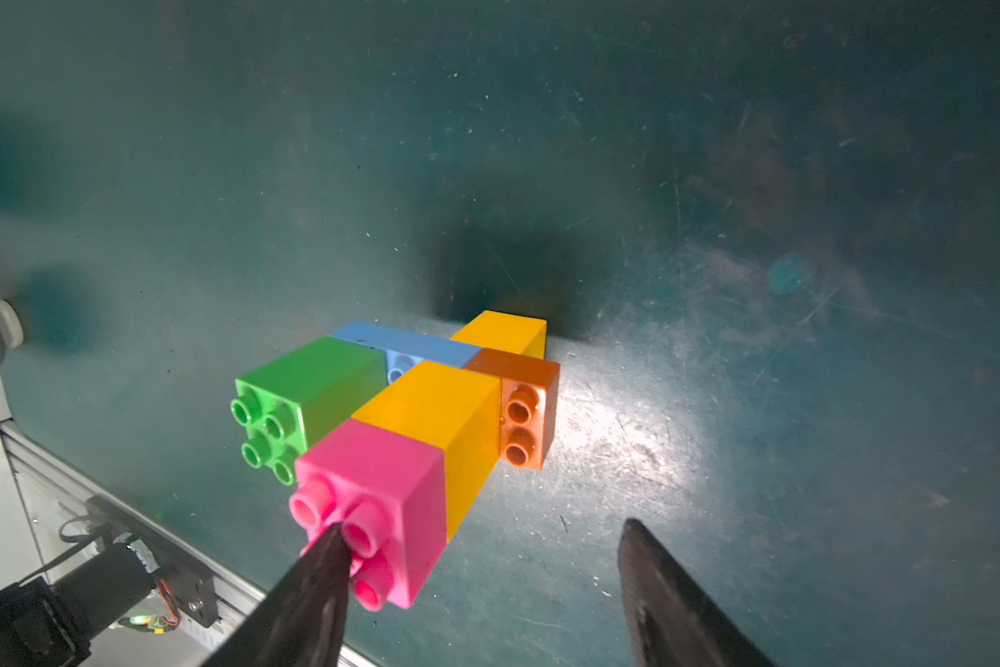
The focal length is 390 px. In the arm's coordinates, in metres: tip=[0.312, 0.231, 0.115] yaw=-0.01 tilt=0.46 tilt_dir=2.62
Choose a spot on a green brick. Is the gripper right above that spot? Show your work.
Green brick: pixel (321, 376)
Going straight down, the gripper lands at: (518, 465)
Gap right in the image ≈ -0.063 m
Gap up in the image ≈ 0.025 m
Image right, in the arm's axes = (cos(yaw), sin(yaw)) = (cos(-0.01), sin(-0.01)) = (1.000, -0.010)
Image up, in the arm's axes = (-sin(yaw), cos(yaw)) = (0.010, 1.000)
Move = gap right * image right + gap up * image up = -0.063 * (1.000, -0.010) + 0.025 * (0.010, 1.000) = (-0.063, 0.026) m
Target = tip + move = (0.312, 0.231) + (-0.063, 0.026) = (0.249, 0.257) m
Distance to move = sqrt((-0.063)^2 + 0.026^2) = 0.068 m
Lined up (within 0.02 m)? 0.068 >= 0.02, so no
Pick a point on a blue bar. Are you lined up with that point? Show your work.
Blue bar: pixel (404, 338)
Going straight down, the gripper lands at: (518, 465)
Gap right in the image ≈ -0.052 m
Gap up in the image ≈ 0.030 m
Image right, in the arm's axes = (cos(yaw), sin(yaw)) = (cos(-0.01), sin(-0.01)) = (1.000, -0.010)
Image up, in the arm's axes = (-sin(yaw), cos(yaw)) = (0.010, 1.000)
Move = gap right * image right + gap up * image up = -0.052 * (1.000, -0.010) + 0.030 * (0.010, 1.000) = (-0.052, 0.031) m
Target = tip + move = (0.312, 0.231) + (-0.052, 0.031) = (0.260, 0.262) m
Distance to move = sqrt((-0.052)^2 + 0.031^2) = 0.061 m
Lined up (within 0.02 m)? 0.061 >= 0.02, so no
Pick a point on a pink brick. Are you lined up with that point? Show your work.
Pink brick: pixel (387, 482)
Going straight down, the gripper lands at: (518, 465)
Gap right in the image ≈ -0.015 m
Gap up in the image ≈ 0.021 m, ignoring height (the point only appears below the landing spot because of the viewpoint)
Image right, in the arm's axes = (cos(yaw), sin(yaw)) = (cos(-0.01), sin(-0.01)) = (1.000, -0.010)
Image up, in the arm's axes = (-sin(yaw), cos(yaw)) = (0.010, 1.000)
Move = gap right * image right + gap up * image up = -0.015 * (1.000, -0.010) + 0.021 * (0.010, 1.000) = (-0.015, 0.021) m
Target = tip + move = (0.312, 0.231) + (-0.015, 0.021) = (0.297, 0.252) m
Distance to move = sqrt((-0.015)^2 + 0.021^2) = 0.026 m
Lined up (within 0.02 m)? 0.026 >= 0.02, so no
